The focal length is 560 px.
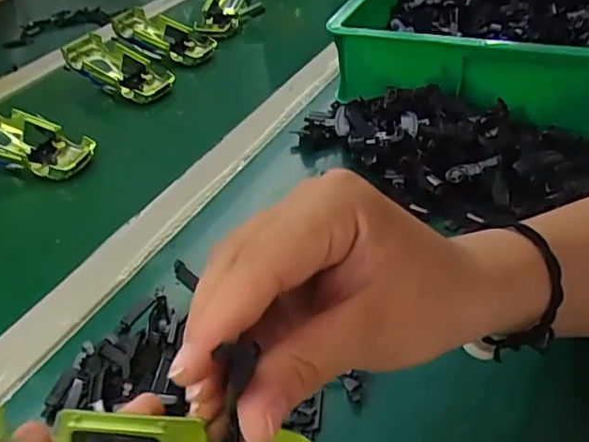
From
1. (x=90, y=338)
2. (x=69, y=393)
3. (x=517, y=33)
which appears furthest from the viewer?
(x=517, y=33)

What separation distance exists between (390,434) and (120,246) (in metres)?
0.24

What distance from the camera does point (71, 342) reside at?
13.48 inches

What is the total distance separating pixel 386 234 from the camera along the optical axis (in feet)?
0.59

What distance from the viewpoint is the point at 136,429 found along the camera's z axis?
194 millimetres

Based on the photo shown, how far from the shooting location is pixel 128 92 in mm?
607

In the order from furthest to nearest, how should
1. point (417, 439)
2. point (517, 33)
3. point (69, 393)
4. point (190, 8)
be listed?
point (190, 8) → point (517, 33) → point (69, 393) → point (417, 439)

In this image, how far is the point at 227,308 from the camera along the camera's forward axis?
158mm

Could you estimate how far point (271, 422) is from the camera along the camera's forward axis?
15.0 cm

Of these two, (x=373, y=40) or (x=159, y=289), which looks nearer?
(x=159, y=289)

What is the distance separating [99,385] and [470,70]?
14.36 inches

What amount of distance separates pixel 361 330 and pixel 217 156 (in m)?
0.35

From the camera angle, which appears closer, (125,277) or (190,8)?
(125,277)

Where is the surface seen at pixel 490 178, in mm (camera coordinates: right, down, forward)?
(141, -30, 405)

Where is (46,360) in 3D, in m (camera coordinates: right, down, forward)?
(-0.148, 0.083, 0.336)

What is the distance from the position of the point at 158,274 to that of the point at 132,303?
0.097ft

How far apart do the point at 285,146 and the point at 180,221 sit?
0.13 meters

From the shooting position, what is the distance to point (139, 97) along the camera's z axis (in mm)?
596

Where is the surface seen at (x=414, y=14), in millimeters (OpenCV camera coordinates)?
(123, -212, 576)

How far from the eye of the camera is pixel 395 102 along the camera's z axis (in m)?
0.47

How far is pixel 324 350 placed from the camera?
171mm

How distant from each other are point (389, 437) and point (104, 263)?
23.0 cm

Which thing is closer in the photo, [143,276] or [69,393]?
[69,393]
